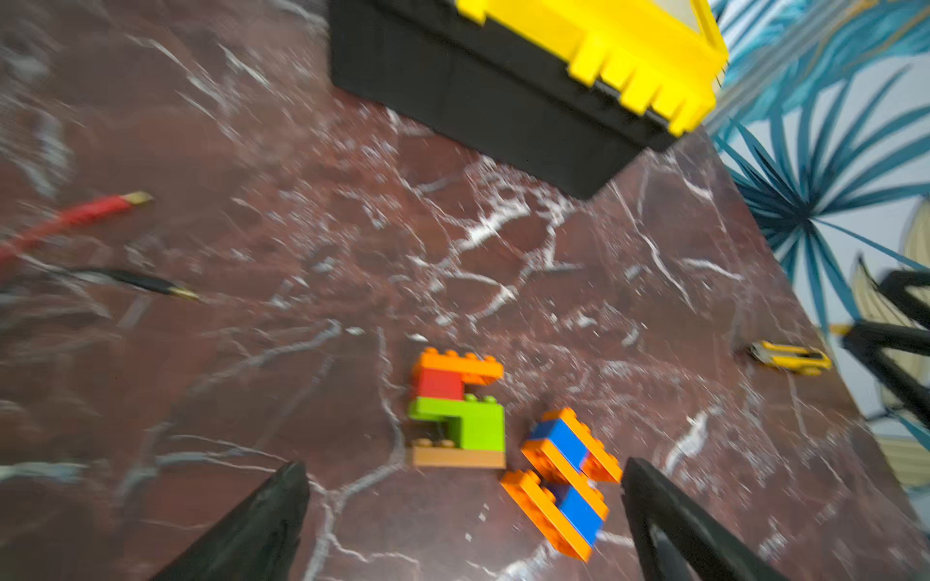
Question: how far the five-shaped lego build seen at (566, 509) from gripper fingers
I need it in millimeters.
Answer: Looks like 179 millimeters.

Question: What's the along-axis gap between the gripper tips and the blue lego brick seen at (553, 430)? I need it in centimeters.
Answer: About 11.4 centimeters.

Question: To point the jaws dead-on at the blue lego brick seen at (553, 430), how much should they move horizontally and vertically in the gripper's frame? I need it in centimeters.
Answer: Move 6.9 centimeters right and 11.4 centimeters down.

